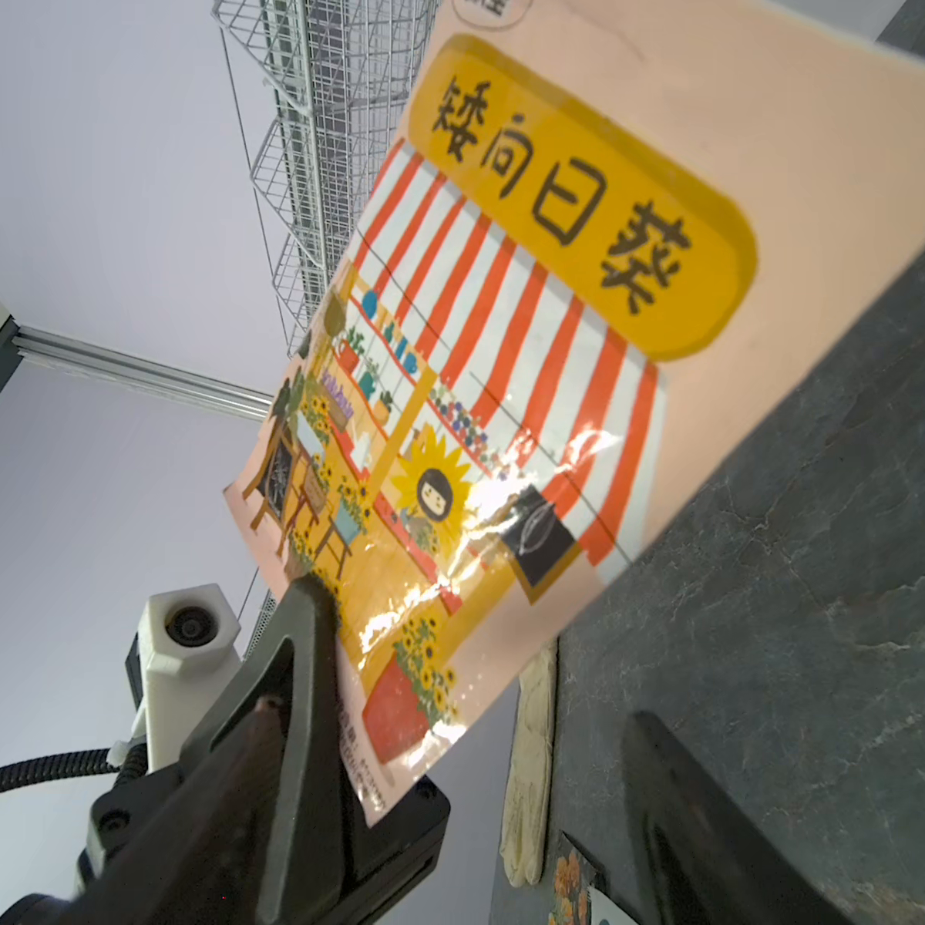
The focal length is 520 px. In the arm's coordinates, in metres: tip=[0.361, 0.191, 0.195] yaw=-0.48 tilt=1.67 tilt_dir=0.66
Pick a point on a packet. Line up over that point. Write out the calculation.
Packet: pixel (542, 361)
Spot straight below the gripper: (451, 746)
Offset right in the image ≈ 0.067 m
Offset up in the image ≈ -0.005 m (measured parallel to the ground, though from here the point appears above the landing spot)
Image right, in the arm's axes = (cos(yaw), sin(yaw)) = (cos(-0.48), sin(-0.48)) = (0.887, -0.462)
Image up, in the arm's axes = (-sin(yaw), cos(yaw)) = (0.462, 0.887)
Move = offset right * image right + offset up * image up = 0.067 * (0.887, -0.462) + (-0.005) * (0.462, 0.887) = (0.057, -0.035) m
New position = tip + move = (0.361, 0.191) + (0.057, -0.035) = (0.418, 0.156) m
Length of the move = sqrt(0.057^2 + (-0.035)^2) = 0.067 m
Already lined up (within 0.02 m)? 0.067 >= 0.02, so no
